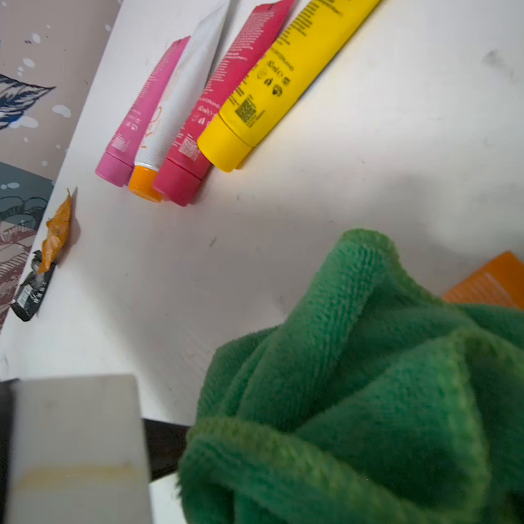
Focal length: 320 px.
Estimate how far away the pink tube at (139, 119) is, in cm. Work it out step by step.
Physical size ≈ 13.6 cm
Edge pixels: (109, 181), (180, 39)
Size in the image = √((180 − 109)² + (181 − 39)²) = 159 px
Distance from the camera = focal length × physical size / size in the image = 320 × 13.6 / 159 = 27.4 cm
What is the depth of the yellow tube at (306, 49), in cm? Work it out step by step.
Physical size ≈ 2.8 cm
Edge pixels: (283, 30), (325, 65)
Size in the image = √((325 − 283)² + (65 − 30)²) = 55 px
Distance from the camera = focal length × physical size / size in the image = 320 × 2.8 / 55 = 16.3 cm
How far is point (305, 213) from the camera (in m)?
0.150
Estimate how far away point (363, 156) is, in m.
0.135
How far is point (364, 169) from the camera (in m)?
0.133
